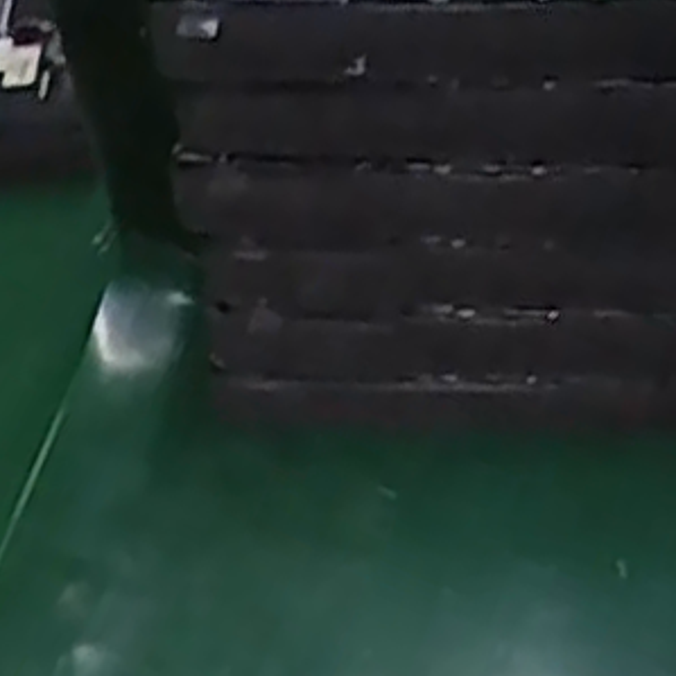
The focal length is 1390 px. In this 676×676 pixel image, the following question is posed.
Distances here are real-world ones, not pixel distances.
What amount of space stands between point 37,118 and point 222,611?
0.296m

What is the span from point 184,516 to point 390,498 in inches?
2.77

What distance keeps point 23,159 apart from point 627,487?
1.106 feet

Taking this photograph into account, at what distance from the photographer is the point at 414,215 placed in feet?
1.459

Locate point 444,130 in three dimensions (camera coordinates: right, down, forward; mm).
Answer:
(32, -63, 421)

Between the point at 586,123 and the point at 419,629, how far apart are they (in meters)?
0.167

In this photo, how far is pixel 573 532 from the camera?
46.0 cm

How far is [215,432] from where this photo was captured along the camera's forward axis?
0.496 metres

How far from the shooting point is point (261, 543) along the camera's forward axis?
18.48 inches

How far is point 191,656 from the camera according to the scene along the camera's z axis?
0.437m

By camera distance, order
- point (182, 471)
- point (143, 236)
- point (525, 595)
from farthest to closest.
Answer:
point (143, 236) → point (182, 471) → point (525, 595)

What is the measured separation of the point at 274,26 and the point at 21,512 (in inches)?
7.67

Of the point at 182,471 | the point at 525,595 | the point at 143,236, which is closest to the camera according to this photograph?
the point at 525,595

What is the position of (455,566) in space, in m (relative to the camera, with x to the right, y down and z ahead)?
(0.039, 0.076, 0.456)

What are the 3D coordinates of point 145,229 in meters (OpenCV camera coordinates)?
(-0.075, -0.042, 0.553)

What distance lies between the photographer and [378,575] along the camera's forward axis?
455mm

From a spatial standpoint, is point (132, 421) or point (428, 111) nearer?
point (428, 111)

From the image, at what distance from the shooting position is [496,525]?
0.466 metres

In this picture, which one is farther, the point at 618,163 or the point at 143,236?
the point at 143,236

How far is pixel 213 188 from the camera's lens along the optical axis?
17.44 inches

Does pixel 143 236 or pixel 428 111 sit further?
pixel 143 236

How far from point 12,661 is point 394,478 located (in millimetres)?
138

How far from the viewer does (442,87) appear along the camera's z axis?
16.24 inches
